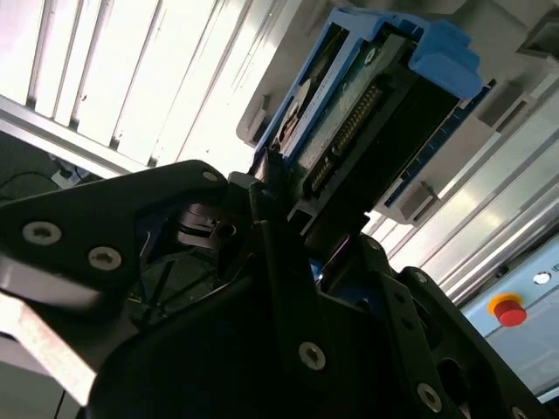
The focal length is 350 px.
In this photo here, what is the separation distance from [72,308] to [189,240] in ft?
0.146

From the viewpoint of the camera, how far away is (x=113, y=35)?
0.952 feet

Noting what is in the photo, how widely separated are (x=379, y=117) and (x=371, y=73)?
15 mm

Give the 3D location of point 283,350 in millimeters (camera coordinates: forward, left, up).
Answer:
(63, -1, -26)

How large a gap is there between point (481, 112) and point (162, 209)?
1.020 ft

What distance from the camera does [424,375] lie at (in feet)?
0.237

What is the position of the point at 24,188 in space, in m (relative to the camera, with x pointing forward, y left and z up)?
(1.320, 0.977, 0.073)

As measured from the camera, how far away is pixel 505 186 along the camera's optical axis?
35.3 centimetres

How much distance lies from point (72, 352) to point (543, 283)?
456 millimetres

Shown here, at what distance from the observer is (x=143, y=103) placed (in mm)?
320

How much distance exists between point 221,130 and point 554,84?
29.9 centimetres

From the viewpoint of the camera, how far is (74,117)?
1.082ft

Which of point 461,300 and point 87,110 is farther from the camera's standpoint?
point 461,300

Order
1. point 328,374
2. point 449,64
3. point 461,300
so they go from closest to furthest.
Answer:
point 328,374
point 449,64
point 461,300

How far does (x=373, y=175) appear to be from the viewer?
0.355ft

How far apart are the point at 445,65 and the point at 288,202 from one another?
0.210 ft

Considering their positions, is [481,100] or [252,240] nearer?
[252,240]

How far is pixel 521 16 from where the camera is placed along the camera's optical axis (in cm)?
26.5

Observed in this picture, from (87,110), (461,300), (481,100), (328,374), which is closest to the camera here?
(328,374)

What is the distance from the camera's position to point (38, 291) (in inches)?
2.43

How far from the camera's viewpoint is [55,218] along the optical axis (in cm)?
7.0

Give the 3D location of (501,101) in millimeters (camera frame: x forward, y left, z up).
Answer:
(289, -189, 90)

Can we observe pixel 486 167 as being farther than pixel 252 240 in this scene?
Yes
